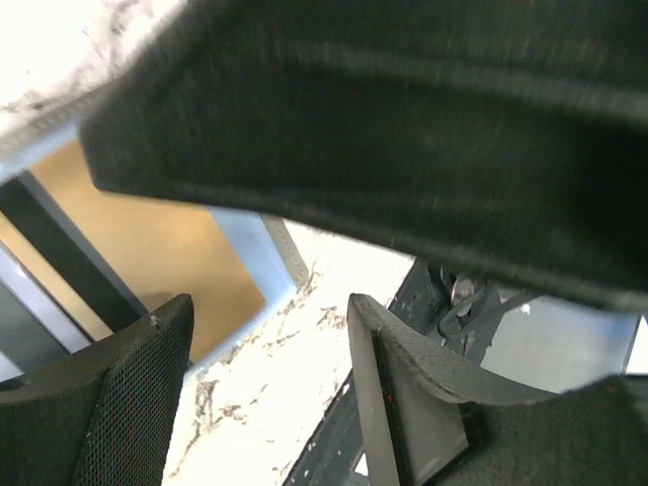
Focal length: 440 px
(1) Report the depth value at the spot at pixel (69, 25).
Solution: 133 millimetres.
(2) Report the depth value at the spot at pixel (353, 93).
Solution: 55 millimetres.
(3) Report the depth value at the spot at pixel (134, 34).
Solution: 148 millimetres.
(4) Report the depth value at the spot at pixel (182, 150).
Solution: 62 millimetres.
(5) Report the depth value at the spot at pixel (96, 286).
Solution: 137 millimetres.
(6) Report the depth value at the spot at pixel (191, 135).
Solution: 61 millimetres.
